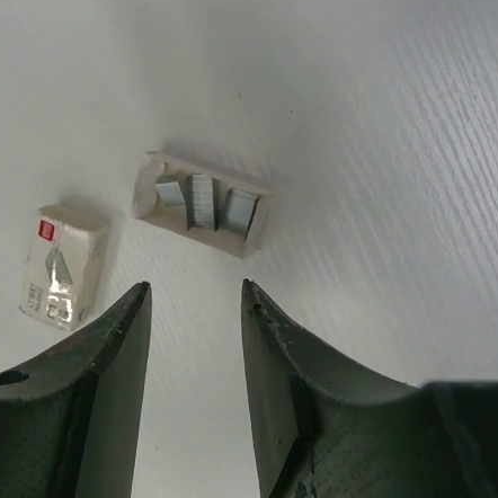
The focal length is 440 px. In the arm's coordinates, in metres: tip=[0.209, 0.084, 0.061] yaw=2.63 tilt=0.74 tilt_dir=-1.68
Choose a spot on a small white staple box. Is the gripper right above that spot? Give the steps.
Small white staple box: at (68, 245)
Going straight down, the gripper lands at: (236, 256)
Error right in the picture ~ -0.074 m
Error up in the picture ~ 0.003 m
Picture right, in the arm's axes = (cos(yaw), sin(yaw)) = (cos(2.63), sin(2.63)) = (-0.872, 0.490)
Picture up, in the arm's axes = (-sin(yaw), cos(yaw)) = (-0.490, -0.872)
Move = error right * picture right + error up * picture up = -0.074 * (-0.872, 0.490) + 0.003 * (-0.490, -0.872) = (0.063, -0.039) m
New position = tip + move = (0.209, 0.084) + (0.063, -0.039) = (0.272, 0.045) m
Distance to move = sqrt(0.063**2 + (-0.039)**2) = 0.074 m
Lined up (within 0.02 m)? 0.074 >= 0.02, so no
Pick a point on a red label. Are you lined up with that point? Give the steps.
Red label: at (45, 232)
Going straight down, the gripper lands at: (236, 256)
Error right in the picture ~ -0.086 m
Error up in the picture ~ 0.008 m
Picture right, in the arm's axes = (cos(yaw), sin(yaw)) = (cos(2.63), sin(2.63)) = (-0.872, 0.490)
Picture up, in the arm's axes = (-sin(yaw), cos(yaw)) = (-0.490, -0.872)
Move = error right * picture right + error up * picture up = -0.086 * (-0.872, 0.490) + 0.008 * (-0.490, -0.872) = (0.071, -0.049) m
New position = tip + move = (0.209, 0.084) + (0.071, -0.049) = (0.280, 0.035) m
Distance to move = sqrt(0.071**2 + (-0.049)**2) = 0.086 m
Lined up (within 0.02 m)? 0.086 >= 0.02, so no
